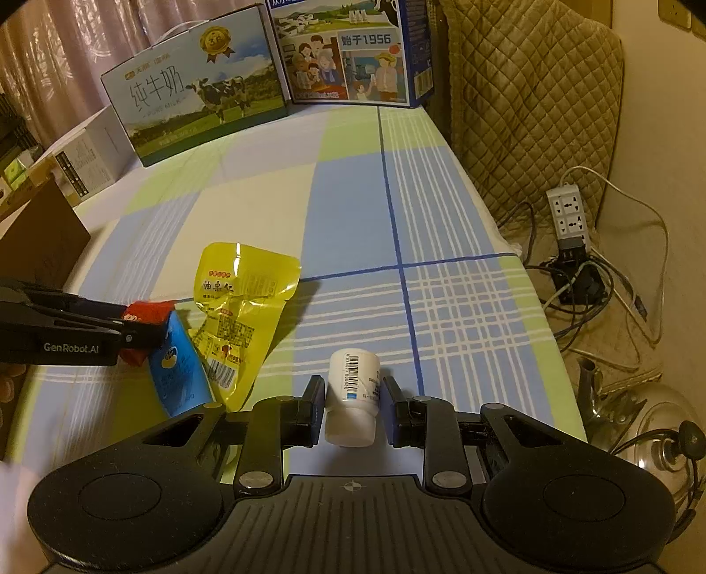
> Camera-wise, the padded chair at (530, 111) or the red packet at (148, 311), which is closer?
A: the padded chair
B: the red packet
B: the red packet
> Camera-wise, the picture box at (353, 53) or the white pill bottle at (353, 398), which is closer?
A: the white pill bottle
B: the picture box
A: the white pill bottle
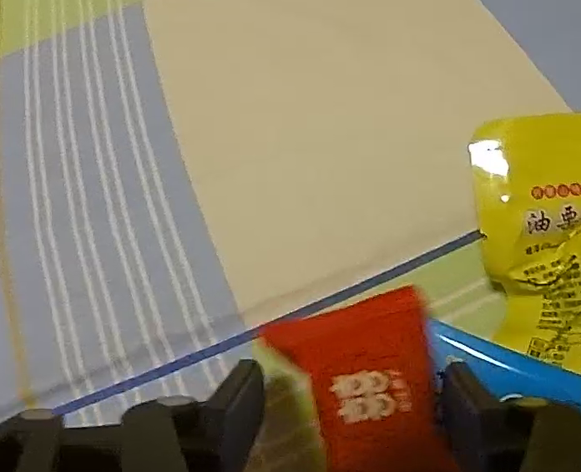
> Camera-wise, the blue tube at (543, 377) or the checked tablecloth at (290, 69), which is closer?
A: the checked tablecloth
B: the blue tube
B: the blue tube
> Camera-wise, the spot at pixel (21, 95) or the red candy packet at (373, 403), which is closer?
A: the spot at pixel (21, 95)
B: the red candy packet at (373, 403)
B: the red candy packet at (373, 403)
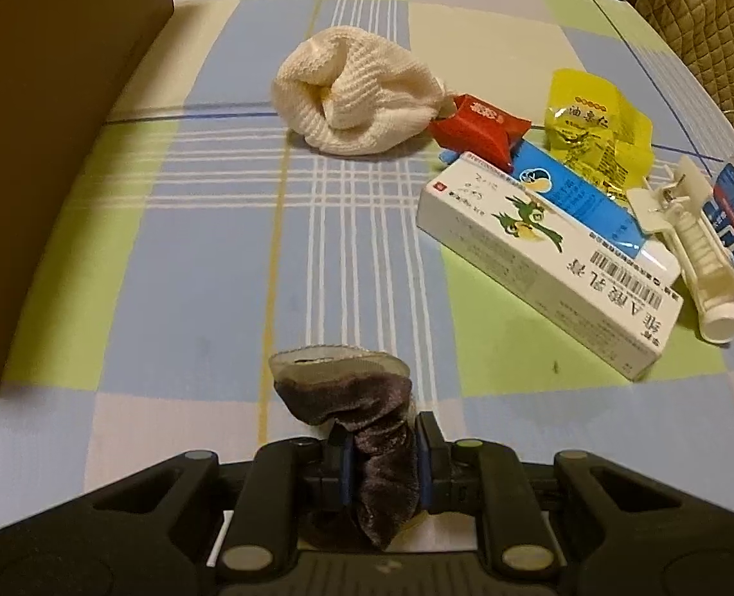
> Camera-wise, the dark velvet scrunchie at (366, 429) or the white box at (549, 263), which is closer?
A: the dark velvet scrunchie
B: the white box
A: the dark velvet scrunchie
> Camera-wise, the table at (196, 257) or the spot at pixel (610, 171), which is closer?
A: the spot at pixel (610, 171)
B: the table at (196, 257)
B: the table at (196, 257)
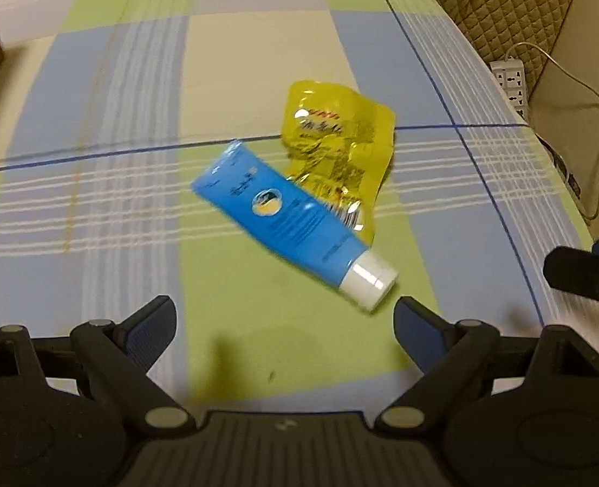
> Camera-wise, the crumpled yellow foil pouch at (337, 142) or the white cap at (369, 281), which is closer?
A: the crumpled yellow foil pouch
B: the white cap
B: the white cap
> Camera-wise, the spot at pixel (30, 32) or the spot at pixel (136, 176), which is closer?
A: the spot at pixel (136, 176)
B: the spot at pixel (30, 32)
A: the spot at pixel (136, 176)
